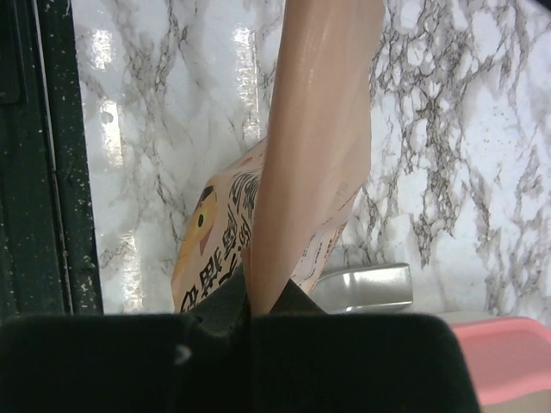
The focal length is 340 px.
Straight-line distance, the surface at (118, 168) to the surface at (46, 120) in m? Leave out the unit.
0.079
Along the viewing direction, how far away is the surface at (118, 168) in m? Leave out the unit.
0.339
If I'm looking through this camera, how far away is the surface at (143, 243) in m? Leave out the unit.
0.353
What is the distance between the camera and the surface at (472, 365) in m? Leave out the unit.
0.314
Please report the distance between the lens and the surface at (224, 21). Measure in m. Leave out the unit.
0.341
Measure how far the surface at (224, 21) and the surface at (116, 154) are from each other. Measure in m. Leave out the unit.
0.174
